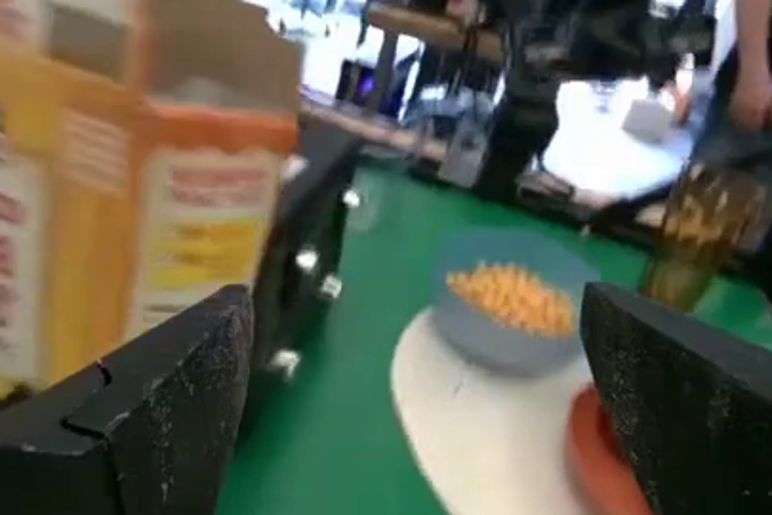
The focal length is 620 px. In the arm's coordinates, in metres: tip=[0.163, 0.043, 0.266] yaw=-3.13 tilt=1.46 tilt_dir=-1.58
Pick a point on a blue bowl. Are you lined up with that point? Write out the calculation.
Blue bowl: pixel (506, 350)
Spot straight below the gripper: below the picture
Offset right in the picture ≈ 0.166 m
Offset up in the picture ≈ 0.317 m
Picture right, in the arm's axes = (cos(yaw), sin(yaw)) = (cos(-3.13), sin(-3.13)) = (-1.000, -0.012)
Picture up, in the arm's axes = (-sin(yaw), cos(yaw)) = (0.012, -1.000)
Move = offset right × picture right + offset up × picture up = 0.166 × (-1.000, -0.012) + 0.317 × (0.012, -1.000) = (-0.162, -0.319) m
Target = tip + move = (0.163, 0.043) + (-0.162, -0.319) = (0.001, -0.276) m
Length of the move = √((-0.162)² + (-0.319)²) = 0.358 m
Lined up (within 0.02 m)? 0.358 ≥ 0.02, so no
